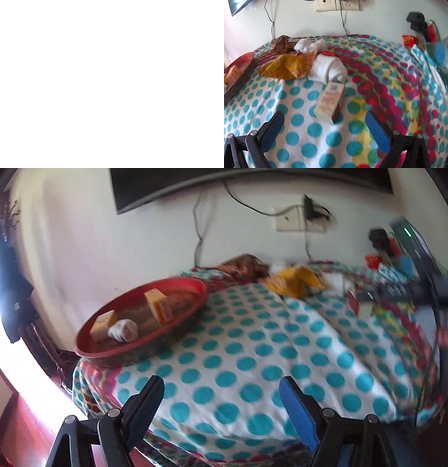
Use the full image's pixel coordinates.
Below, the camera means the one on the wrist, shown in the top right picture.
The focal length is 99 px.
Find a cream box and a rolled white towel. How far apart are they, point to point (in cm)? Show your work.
Cream box: at (330, 101), depth ≈ 14.0 cm
Rolled white towel: at (330, 69), depth ≈ 17.7 cm
Gap in the image plane ≈ 5.1 cm
Depth gap = 17.7 - 14.0 = 3.7 cm
Distance = √(gap in the image plane² + depth gap²) = √(5.1² + 3.7²) = 6.3 cm
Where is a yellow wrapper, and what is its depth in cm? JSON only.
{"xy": [290, 66], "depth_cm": 19.6}
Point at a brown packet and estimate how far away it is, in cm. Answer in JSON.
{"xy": [282, 42], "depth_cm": 29.9}
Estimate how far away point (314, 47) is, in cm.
26.1
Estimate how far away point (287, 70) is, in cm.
20.6
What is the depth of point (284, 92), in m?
0.198
